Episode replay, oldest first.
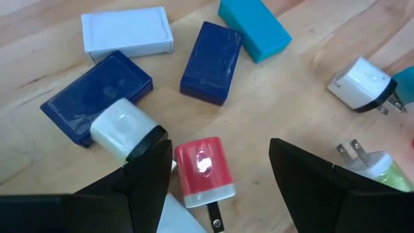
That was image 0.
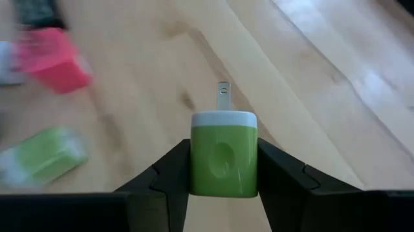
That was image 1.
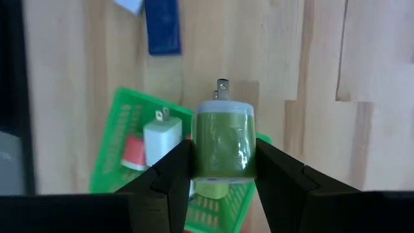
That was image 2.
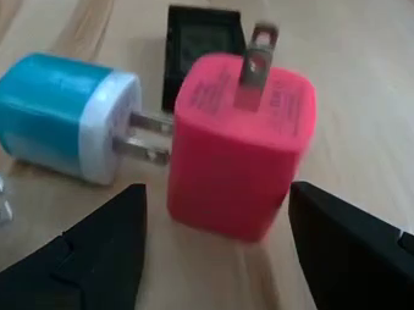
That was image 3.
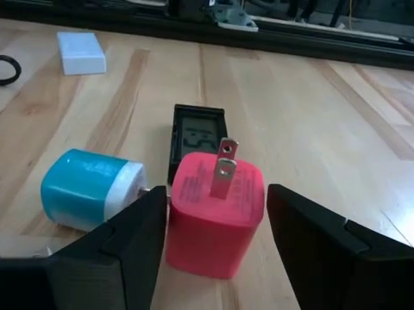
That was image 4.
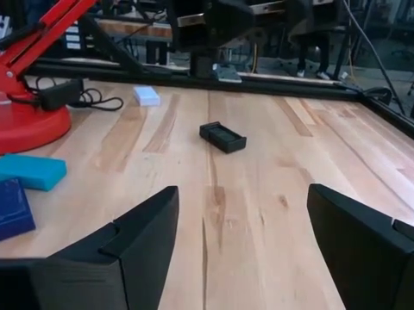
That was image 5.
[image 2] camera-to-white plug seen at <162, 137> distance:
8.2 in.
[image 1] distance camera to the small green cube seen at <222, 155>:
3.8 in.
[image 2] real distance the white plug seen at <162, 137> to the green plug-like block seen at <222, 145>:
5.0 in.
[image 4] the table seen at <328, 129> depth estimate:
8.9 in.
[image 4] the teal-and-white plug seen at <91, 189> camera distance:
4.2 in.
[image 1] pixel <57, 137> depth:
5.7 in.
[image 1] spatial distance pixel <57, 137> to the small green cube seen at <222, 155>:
4.8 in.
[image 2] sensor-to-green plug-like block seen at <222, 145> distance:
3.6 in.
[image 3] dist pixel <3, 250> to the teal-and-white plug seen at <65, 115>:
1.5 in.
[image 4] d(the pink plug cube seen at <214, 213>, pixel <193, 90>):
6.5 in.
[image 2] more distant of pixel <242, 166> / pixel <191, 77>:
Pixel <191, 77>.
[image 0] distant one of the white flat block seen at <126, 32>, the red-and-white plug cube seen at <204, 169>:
The white flat block.
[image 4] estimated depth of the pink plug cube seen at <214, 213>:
3.8 in.
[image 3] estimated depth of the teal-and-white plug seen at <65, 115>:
4.1 in.
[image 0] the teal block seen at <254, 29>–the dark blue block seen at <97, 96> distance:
5.1 in.
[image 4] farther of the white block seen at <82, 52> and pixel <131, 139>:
The white block seen at <82, 52>.
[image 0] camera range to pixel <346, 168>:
5.9 in.
